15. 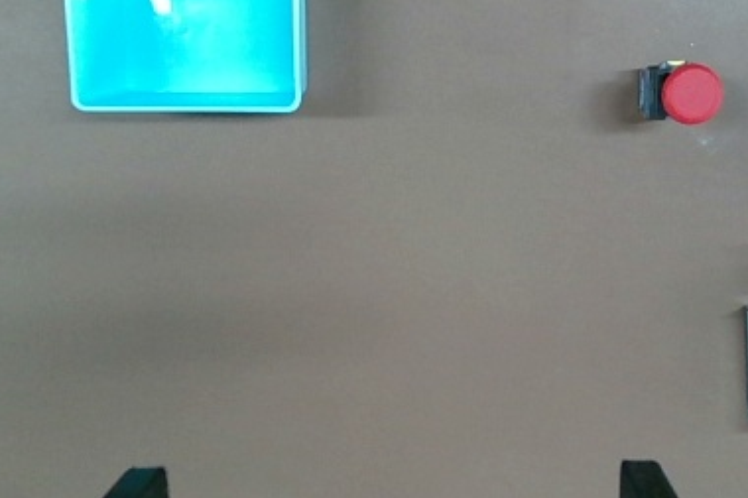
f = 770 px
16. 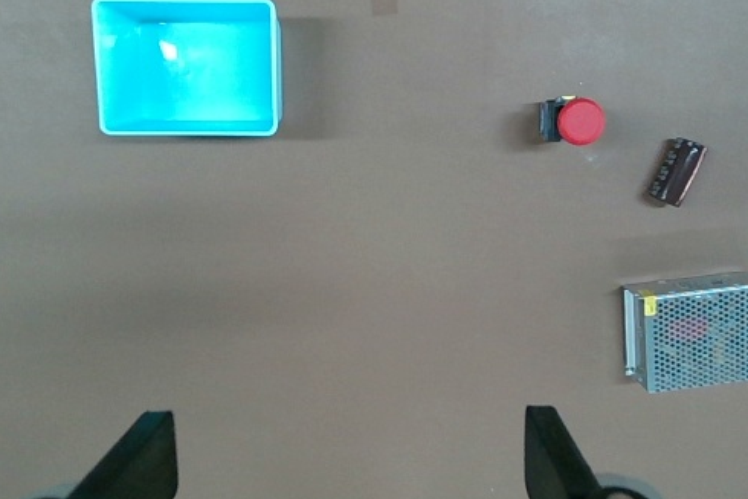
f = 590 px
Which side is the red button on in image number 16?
right
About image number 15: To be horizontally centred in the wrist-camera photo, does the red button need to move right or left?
left
